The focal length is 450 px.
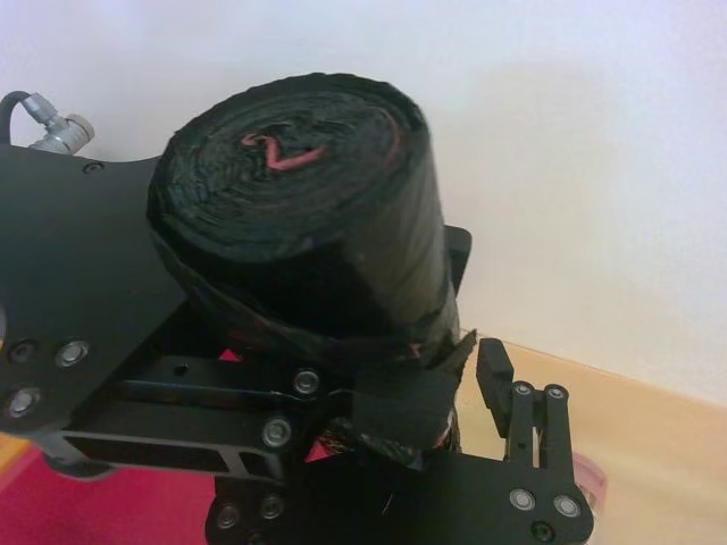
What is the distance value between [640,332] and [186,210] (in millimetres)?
286

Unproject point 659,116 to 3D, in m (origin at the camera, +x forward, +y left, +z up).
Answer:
(0.196, -0.130, 0.069)

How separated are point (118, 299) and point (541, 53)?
0.671ft

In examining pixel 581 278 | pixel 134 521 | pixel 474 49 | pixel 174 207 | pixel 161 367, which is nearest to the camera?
pixel 174 207

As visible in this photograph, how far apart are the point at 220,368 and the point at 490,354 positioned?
108 mm

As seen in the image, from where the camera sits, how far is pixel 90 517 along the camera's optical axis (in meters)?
0.310

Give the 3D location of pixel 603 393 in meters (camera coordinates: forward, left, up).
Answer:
(0.309, -0.166, -0.084)

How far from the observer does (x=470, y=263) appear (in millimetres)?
297

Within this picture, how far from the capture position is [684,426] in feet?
0.977

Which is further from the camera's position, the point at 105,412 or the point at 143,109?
the point at 143,109

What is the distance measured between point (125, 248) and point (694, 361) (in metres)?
0.309

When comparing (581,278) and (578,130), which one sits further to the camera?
(581,278)

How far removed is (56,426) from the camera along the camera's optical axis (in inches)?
2.82

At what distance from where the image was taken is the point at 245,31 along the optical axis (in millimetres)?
262

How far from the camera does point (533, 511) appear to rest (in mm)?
96

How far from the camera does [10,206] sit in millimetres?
103

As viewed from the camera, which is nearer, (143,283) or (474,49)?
(143,283)

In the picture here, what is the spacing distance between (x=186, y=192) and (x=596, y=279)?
0.833 ft

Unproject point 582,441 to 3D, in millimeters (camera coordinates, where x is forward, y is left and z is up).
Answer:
(340, -166, -130)

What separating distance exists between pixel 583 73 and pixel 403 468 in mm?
190

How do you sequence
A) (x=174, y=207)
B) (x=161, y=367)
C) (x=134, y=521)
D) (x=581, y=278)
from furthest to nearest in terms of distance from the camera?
(x=134, y=521)
(x=581, y=278)
(x=161, y=367)
(x=174, y=207)

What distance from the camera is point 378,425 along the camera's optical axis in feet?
0.258

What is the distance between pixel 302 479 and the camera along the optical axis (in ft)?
0.347
